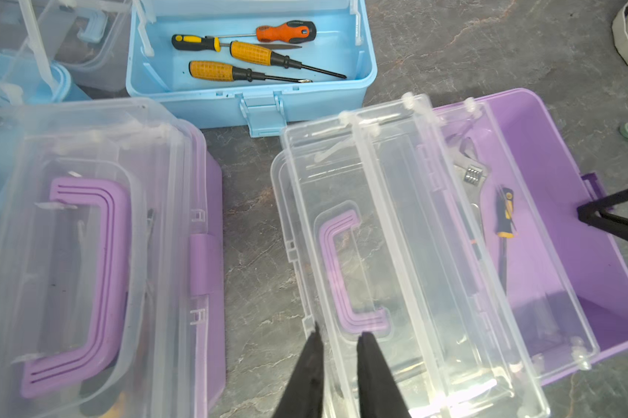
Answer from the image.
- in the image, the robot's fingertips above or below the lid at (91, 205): Below
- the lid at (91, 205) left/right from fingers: 6.7 in to the left
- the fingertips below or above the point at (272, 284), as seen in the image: Below
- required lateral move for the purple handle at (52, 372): Left
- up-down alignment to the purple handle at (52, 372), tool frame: 2.4 in down
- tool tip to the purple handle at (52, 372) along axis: 1.1 in
